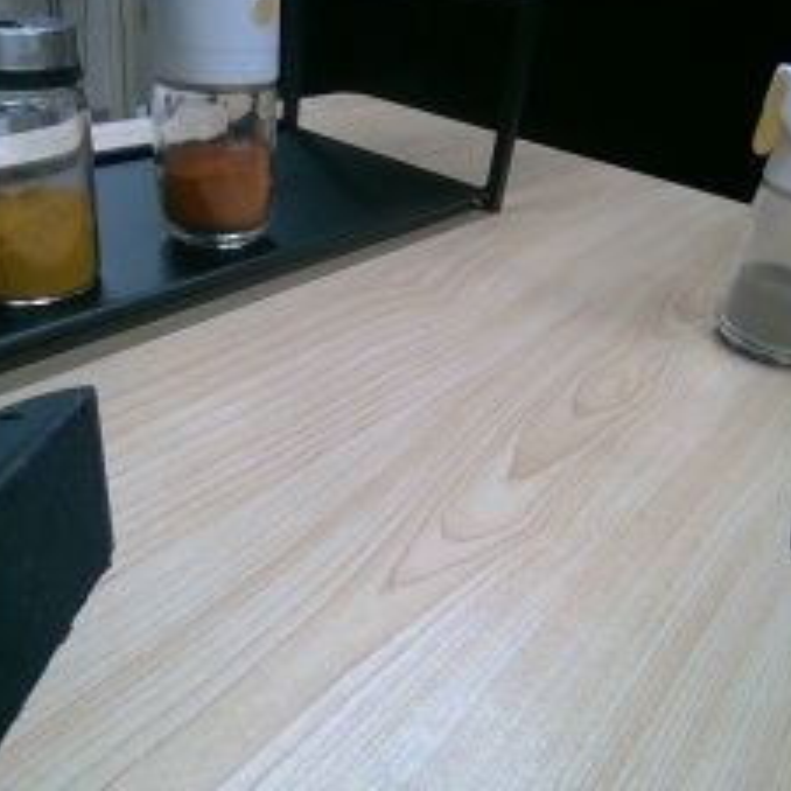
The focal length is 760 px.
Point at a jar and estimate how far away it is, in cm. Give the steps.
Position in the image: (5, 99)
Edge pixels: (1, 20), (23, 302)
Size in the image = sqrt((23 - 1)^2 + (302 - 20)^2) = 283 px
Real size ≈ 11.3 cm
Depth = focal length * real size / size in the image = 760 * 11.3 / 283 = 30.3 cm
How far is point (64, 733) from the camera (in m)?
0.17
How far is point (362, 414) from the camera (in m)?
0.31
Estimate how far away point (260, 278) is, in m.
0.40
